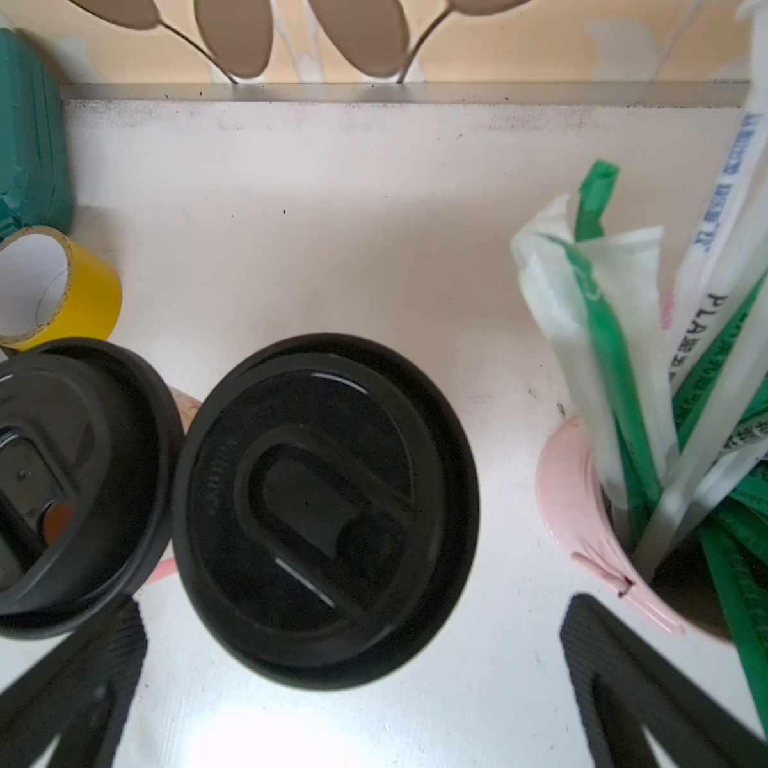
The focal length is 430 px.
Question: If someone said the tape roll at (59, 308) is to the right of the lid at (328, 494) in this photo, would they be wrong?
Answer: yes

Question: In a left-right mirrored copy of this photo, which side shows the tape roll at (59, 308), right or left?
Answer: right

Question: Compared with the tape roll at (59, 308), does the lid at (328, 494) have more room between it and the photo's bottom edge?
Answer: no

